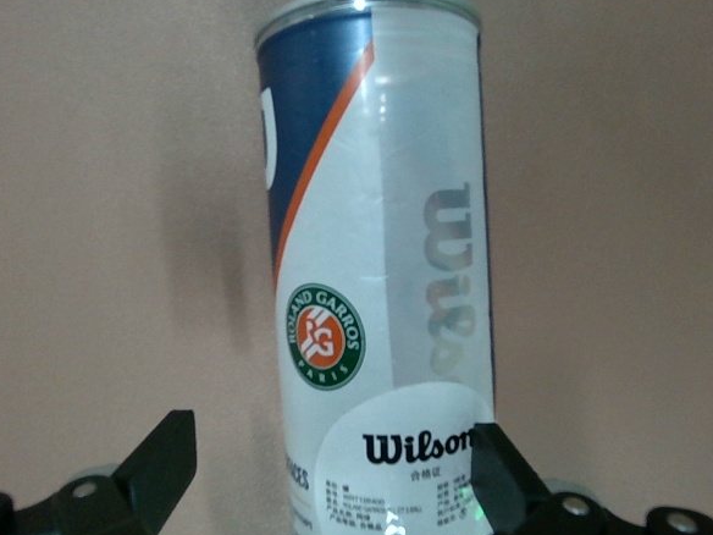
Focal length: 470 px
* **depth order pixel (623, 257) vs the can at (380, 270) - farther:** Pixel (623, 257).
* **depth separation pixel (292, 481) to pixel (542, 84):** 4.9 cm.
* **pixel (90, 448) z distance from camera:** 20.7 cm.
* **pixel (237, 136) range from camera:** 19.7 cm.
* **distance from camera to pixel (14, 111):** 19.6 cm.
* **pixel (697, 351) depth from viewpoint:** 20.6 cm.
